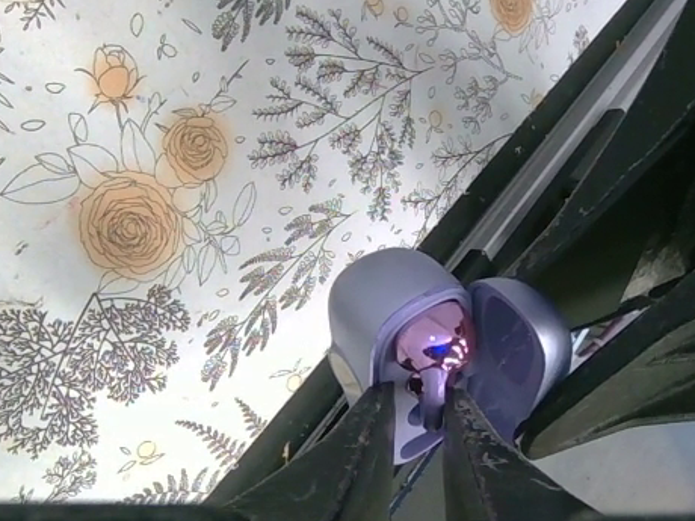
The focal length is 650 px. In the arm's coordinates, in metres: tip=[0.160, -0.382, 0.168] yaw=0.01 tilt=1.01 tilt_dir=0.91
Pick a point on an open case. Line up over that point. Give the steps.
Open case: pixel (379, 311)
Going straight down, the gripper lands at: (410, 398)
Offset right in the picture ≈ -0.013 m
Offset up in the picture ≈ 0.022 m
Picture right, in the arm's axes = (cos(yaw), sin(yaw)) = (cos(0.01), sin(0.01)) = (1.000, 0.010)
Picture up, in the arm's axes = (-sin(yaw), cos(yaw)) = (-0.010, 1.000)
Move = offset right × picture right + offset up × picture up = -0.013 × (1.000, 0.010) + 0.022 × (-0.010, 1.000) = (-0.013, 0.022) m
Goal = tip + move = (0.160, -0.382) + (-0.013, 0.022) = (0.147, -0.360) m
Length of the move = √((-0.013)² + 0.022²) = 0.026 m
Lined up before the move (within 0.02 m)? 0.026 ≥ 0.02, so no
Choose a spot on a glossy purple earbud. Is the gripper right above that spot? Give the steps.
Glossy purple earbud: pixel (434, 345)
Going straight down, the gripper lands at: (410, 398)
Offset right in the picture ≈ -0.002 m
Offset up in the picture ≈ 0.015 m
Picture right, in the arm's axes = (cos(yaw), sin(yaw)) = (cos(0.01), sin(0.01)) = (1.000, 0.010)
Picture up, in the arm's axes = (-sin(yaw), cos(yaw)) = (-0.010, 1.000)
Move = offset right × picture right + offset up × picture up = -0.002 × (1.000, 0.010) + 0.015 × (-0.010, 1.000) = (-0.002, 0.015) m
Goal = tip + move = (0.160, -0.382) + (-0.002, 0.015) = (0.158, -0.367) m
Length of the move = √((-0.002)² + 0.015²) = 0.015 m
Lined up (within 0.02 m)? 0.015 < 0.02, so yes
